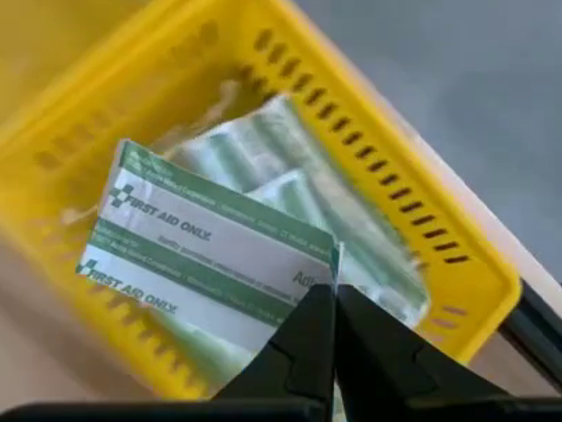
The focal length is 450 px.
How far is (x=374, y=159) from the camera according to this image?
16.8 cm

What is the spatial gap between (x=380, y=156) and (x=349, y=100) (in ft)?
0.077

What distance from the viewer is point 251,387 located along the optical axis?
2.34 inches

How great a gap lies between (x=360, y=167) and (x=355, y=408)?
0.111 metres

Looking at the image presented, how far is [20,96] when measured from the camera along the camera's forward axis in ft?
0.615

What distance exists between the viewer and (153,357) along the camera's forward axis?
13.9 centimetres

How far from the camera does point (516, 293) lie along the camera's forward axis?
159 millimetres

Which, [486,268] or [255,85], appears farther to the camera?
[255,85]

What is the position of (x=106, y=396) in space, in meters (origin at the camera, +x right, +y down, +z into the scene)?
(-0.071, 0.076, 0.182)

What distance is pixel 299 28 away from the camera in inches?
6.13

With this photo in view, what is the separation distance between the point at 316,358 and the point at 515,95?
1029 mm

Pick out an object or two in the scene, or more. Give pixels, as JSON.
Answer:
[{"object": "green-white strip packet", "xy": [210, 258]}]

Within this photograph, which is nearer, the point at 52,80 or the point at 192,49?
the point at 192,49

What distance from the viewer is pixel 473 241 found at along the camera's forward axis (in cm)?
16.1

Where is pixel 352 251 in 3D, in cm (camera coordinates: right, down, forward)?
(2.7, 1.5, 17.1)

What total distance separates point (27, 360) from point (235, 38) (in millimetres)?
150

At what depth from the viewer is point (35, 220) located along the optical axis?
0.137 metres
